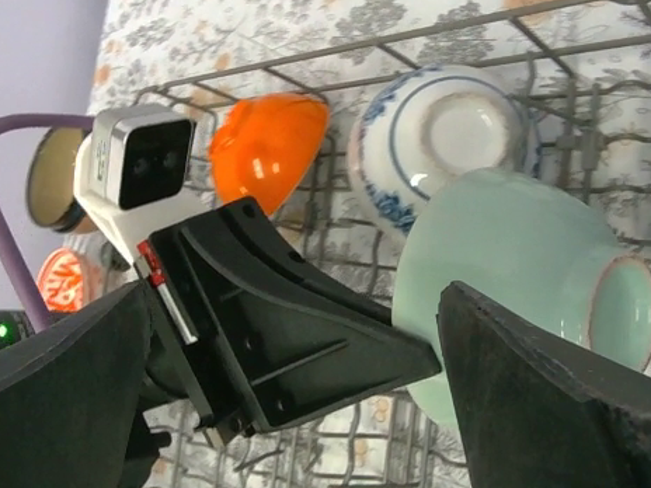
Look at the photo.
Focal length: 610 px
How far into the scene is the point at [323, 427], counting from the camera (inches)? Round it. approx. 18 in
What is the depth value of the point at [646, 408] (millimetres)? approx. 72 mm
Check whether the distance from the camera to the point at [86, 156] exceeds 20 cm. yes
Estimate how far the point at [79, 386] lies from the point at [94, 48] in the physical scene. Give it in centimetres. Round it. approx. 86 cm
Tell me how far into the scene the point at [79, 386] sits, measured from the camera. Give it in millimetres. approx. 101 mm
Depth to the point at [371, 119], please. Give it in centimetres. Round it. approx. 35 cm
